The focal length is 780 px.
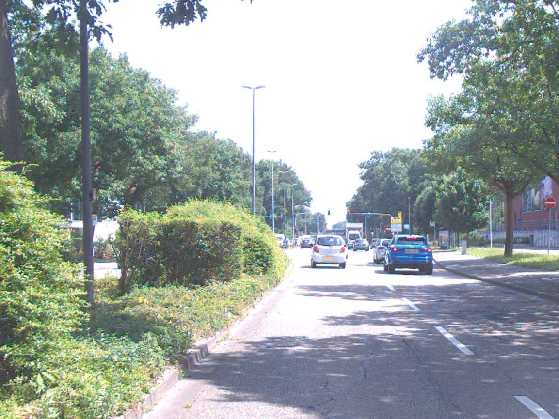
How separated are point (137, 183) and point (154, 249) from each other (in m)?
43.3

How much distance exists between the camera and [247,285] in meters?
17.4

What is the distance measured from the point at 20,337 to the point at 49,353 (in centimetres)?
33

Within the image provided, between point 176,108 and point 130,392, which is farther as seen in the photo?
point 176,108

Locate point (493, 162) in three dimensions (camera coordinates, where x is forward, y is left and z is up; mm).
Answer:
(44273, -12286, 2550)

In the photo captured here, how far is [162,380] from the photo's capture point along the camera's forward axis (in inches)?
298

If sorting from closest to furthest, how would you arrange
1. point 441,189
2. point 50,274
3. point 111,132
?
point 50,274 < point 111,132 < point 441,189

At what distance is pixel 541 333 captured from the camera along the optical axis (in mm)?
11979

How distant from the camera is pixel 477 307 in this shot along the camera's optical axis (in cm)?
1647

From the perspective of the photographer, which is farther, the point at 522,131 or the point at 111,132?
the point at 111,132

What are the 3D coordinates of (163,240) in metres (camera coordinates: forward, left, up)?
(18.13, 2.62, -0.68)

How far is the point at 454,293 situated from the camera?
2011cm

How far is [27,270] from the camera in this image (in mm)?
5900

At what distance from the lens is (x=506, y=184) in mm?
43554

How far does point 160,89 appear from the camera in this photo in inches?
2428

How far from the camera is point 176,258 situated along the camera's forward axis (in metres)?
19.3

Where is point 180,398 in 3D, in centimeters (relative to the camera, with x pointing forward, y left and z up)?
(727, 91, -167)

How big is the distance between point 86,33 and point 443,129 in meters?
30.2

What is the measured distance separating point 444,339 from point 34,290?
7055 millimetres

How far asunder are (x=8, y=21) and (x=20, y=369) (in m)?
4.98

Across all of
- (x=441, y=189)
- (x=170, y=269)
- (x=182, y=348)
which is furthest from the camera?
(x=441, y=189)

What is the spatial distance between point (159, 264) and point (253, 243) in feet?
17.2

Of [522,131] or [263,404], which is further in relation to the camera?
[522,131]
